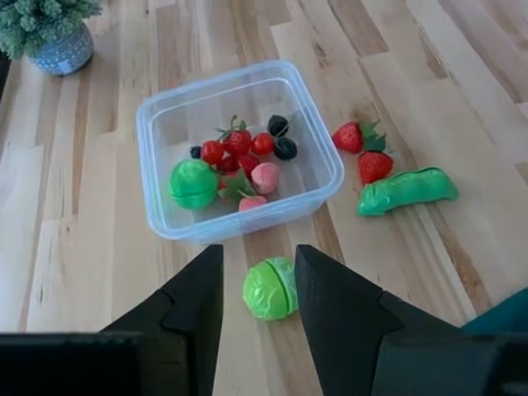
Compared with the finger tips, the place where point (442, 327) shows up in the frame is lower.
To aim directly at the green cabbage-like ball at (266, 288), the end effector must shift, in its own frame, down.
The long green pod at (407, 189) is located 26 cm from the end effector's fingertips.
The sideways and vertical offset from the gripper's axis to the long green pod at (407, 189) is 15 cm right and 4 cm down.
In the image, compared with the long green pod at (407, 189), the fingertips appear lower.
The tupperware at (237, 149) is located 28 cm from the end effector's fingertips.
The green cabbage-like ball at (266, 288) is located 19 cm from the end effector's fingertips.
